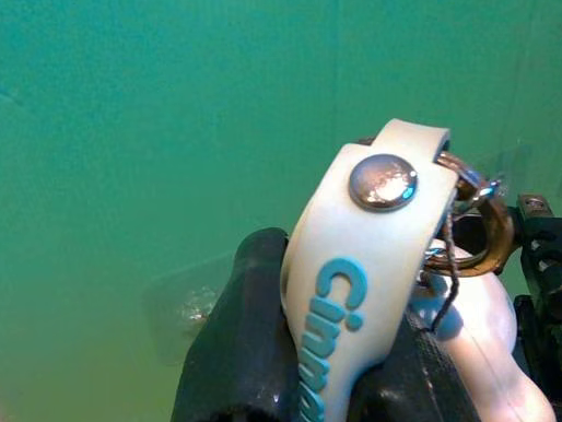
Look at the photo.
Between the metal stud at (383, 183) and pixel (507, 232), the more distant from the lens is pixel (507, 232).
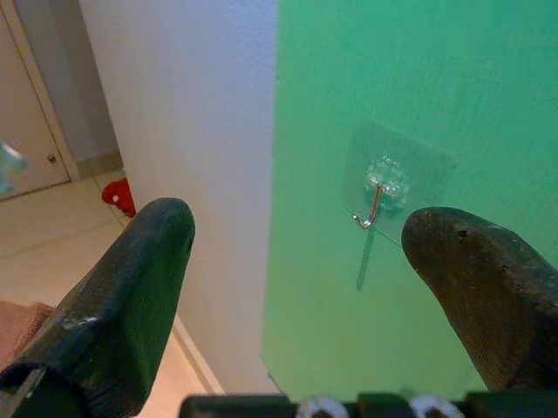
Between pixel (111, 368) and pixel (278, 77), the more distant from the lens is pixel (278, 77).
